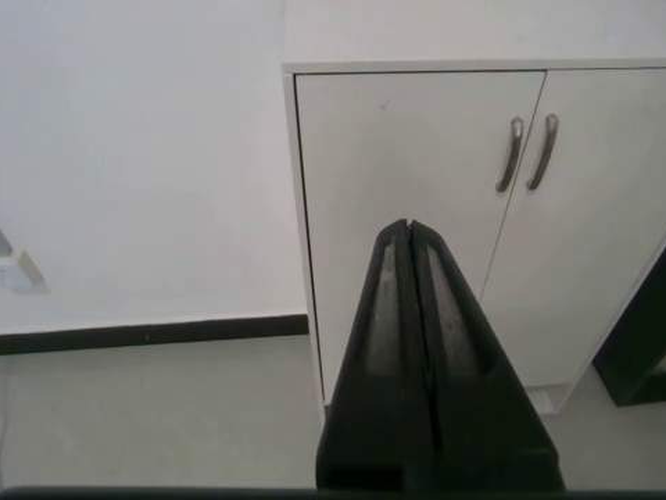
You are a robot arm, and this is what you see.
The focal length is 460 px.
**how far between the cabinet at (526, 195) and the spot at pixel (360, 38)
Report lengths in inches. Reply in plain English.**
distance from the cabinet at (526, 195) to the spot at pixel (360, 38) is roughly 9.4in

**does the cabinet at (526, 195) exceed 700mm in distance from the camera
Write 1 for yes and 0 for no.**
0

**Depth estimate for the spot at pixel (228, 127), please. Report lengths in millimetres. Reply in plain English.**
The camera sees the spot at pixel (228, 127) at a depth of 682mm.

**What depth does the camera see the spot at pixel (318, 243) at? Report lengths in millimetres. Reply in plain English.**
Looking through the camera, the spot at pixel (318, 243) is about 486mm away.

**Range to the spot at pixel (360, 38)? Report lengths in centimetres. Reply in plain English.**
Looking through the camera, the spot at pixel (360, 38) is about 40.3cm away.

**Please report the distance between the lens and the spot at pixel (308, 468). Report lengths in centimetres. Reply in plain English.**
Relative to the camera, the spot at pixel (308, 468) sits at a depth of 81.8cm.

